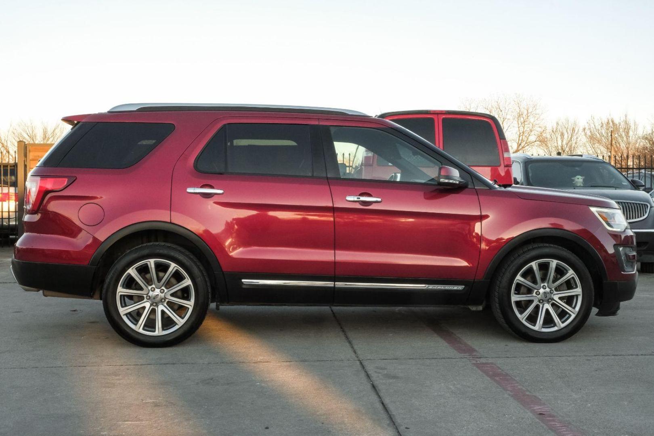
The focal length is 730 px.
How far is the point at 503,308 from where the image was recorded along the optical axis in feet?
19.0

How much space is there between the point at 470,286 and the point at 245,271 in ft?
5.83

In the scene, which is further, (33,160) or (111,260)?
(33,160)

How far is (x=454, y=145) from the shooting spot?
9664 millimetres

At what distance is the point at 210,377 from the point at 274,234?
1.27m

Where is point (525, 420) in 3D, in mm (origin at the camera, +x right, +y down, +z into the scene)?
(1075, 1097, 3965)

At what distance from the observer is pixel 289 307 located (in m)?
7.48

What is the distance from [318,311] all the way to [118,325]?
2281 mm

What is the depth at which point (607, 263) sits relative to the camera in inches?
234

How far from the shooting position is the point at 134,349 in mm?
5625

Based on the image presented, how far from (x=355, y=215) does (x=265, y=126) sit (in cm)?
101

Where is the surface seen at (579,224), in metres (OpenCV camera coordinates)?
(2.03, 0.05, 5.89)

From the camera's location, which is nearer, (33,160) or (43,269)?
(43,269)

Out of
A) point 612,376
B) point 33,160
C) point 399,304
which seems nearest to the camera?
point 612,376

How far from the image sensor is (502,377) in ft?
15.8

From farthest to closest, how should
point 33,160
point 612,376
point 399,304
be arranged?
point 33,160 > point 399,304 > point 612,376

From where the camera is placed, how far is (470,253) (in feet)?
18.9

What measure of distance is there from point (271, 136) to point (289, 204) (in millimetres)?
602

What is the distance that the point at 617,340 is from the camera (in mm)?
6023

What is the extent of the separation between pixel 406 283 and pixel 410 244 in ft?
1.00

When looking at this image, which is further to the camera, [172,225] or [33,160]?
[33,160]

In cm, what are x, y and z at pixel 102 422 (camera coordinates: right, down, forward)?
(-120, 109, 393)

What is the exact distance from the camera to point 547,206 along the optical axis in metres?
5.88
